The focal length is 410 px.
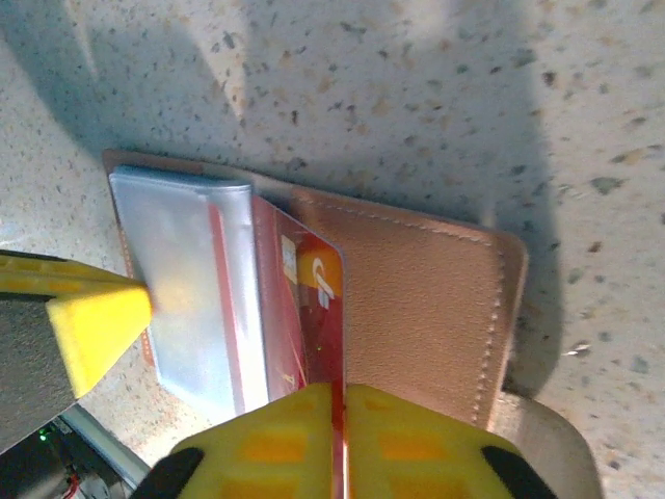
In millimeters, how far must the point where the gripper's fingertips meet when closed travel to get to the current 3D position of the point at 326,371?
8

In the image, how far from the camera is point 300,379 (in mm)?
114

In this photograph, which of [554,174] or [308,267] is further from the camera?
[308,267]

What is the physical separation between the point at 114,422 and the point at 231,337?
8.72 inches

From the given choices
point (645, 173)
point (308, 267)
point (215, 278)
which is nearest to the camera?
point (645, 173)

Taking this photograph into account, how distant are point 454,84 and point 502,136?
0.55 inches

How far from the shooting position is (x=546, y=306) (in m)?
0.084

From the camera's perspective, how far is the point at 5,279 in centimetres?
12.7

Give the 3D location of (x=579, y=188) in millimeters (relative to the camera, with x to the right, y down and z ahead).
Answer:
(45, -12, 74)

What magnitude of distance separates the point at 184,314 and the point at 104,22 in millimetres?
106

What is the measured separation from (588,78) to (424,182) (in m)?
0.035

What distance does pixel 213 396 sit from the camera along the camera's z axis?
0.152 metres

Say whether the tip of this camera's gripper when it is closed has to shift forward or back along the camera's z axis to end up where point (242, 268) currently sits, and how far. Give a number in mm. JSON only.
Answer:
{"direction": "forward", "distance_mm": 30}

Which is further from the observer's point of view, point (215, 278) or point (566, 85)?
point (215, 278)

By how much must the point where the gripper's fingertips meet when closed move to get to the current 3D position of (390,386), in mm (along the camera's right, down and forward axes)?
(14, 3, 21)

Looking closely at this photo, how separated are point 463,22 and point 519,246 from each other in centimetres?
4.5

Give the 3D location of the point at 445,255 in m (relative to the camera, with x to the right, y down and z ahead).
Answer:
(0.025, 0.000, 0.092)

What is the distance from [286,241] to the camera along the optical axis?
0.110 metres

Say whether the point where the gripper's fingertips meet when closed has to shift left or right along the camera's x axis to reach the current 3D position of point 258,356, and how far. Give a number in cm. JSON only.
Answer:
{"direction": "left", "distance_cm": 2.6}

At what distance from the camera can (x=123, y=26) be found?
0.444 ft

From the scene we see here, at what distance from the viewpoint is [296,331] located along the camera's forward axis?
0.111m

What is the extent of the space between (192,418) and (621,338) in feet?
0.641

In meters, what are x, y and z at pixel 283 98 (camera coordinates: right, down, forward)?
(-0.013, -0.041, 0.106)

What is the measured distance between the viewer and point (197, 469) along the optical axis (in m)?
0.058

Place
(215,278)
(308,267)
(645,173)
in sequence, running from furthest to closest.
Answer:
(215,278), (308,267), (645,173)

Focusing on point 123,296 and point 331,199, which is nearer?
point 331,199

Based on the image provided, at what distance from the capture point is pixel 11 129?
22.2cm
